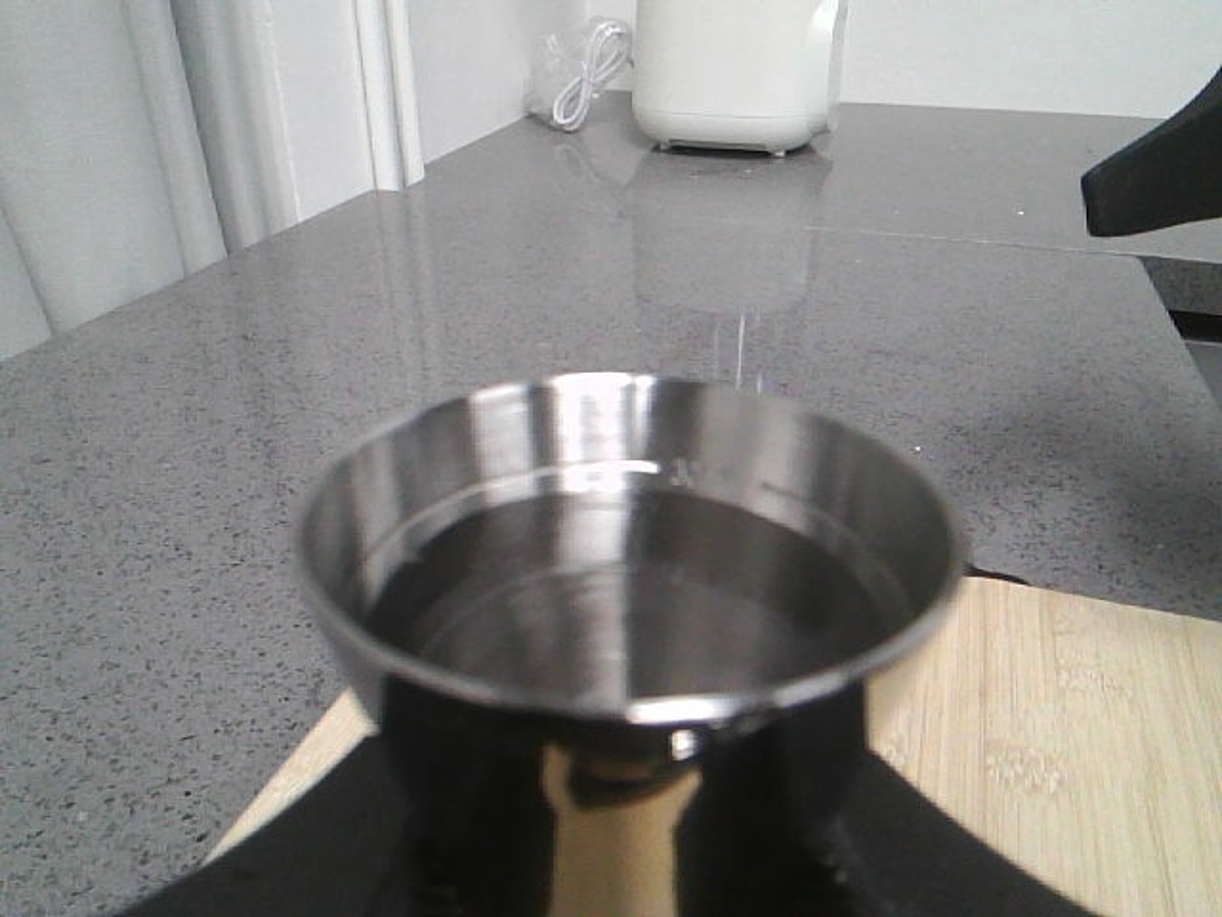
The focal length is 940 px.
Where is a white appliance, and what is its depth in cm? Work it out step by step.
Position in the image: (736, 75)
Opposite edges: (635, 71), (839, 78)
Size in the image = sqrt((839 - 635)**2 + (78 - 71)**2) = 204 px
True size ~ 21.2 cm
Distance from the camera = focal length * true size / size in the image = 940 * 21.2 / 204 = 97.7 cm
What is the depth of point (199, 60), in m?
0.650
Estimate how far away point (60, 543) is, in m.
0.373
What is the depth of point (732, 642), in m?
0.116
